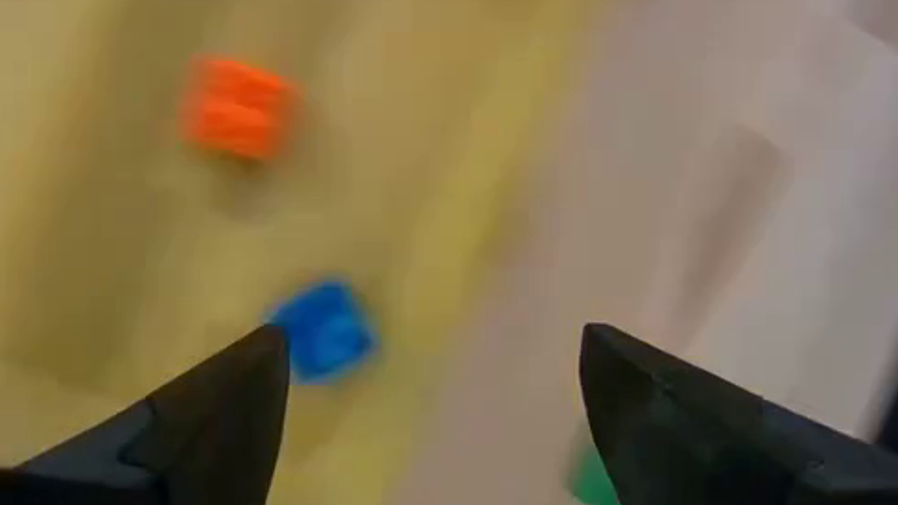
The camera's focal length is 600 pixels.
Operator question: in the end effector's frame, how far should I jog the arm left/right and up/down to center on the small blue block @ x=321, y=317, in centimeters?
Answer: 3.5 cm to the left / 4.6 cm down
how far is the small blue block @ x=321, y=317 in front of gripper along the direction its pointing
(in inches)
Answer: About 4.3 in
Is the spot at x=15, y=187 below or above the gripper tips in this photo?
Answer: Above
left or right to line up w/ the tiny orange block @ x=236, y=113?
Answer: Left
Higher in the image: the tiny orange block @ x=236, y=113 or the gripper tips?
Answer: The tiny orange block @ x=236, y=113
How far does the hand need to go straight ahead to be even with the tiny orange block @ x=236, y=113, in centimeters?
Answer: About 12.6 cm
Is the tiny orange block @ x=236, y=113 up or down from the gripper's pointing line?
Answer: Up
